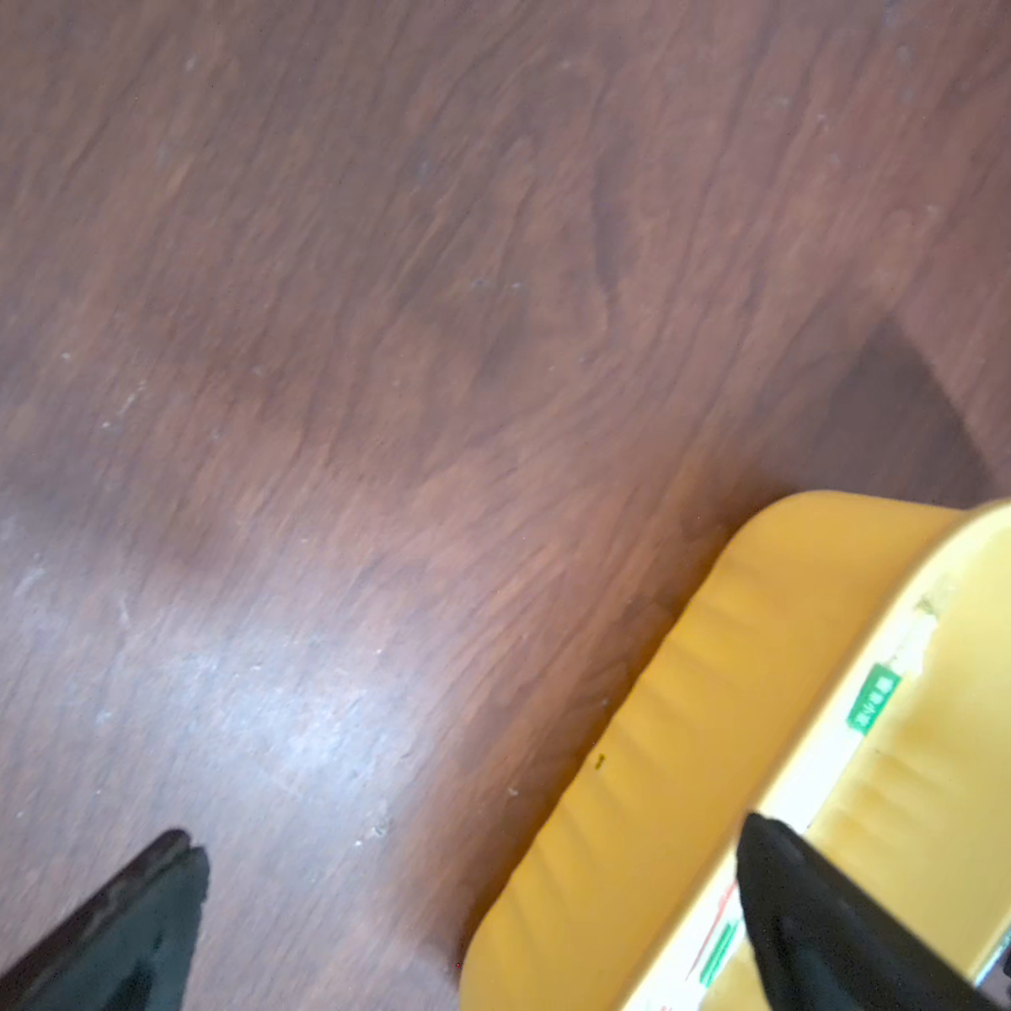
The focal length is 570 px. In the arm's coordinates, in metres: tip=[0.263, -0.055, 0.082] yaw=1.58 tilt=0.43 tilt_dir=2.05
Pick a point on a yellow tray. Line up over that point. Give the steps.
Yellow tray: pixel (954, 809)
Spot straight below the gripper: (389, 639)
Gap right in the image: about 0.239 m
Gap up in the image: about -0.111 m
Image right, in the arm's axes = (cos(yaw), sin(yaw)) = (cos(1.58), sin(1.58)) = (-0.009, 1.000)
Image up, in the arm's axes = (-sin(yaw), cos(yaw)) = (-1.000, -0.009)
Move = gap right * image right + gap up * image up = 0.239 * (-0.009, 1.000) + (-0.111) * (-1.000, -0.009) = (0.109, 0.240) m
New position = tip + move = (0.263, -0.055) + (0.109, 0.240) = (0.372, 0.185) m
Length of the move = sqrt(0.109^2 + 0.240^2) = 0.264 m
Lined up before moving (within 0.02 m)? 0.264 >= 0.02, so no
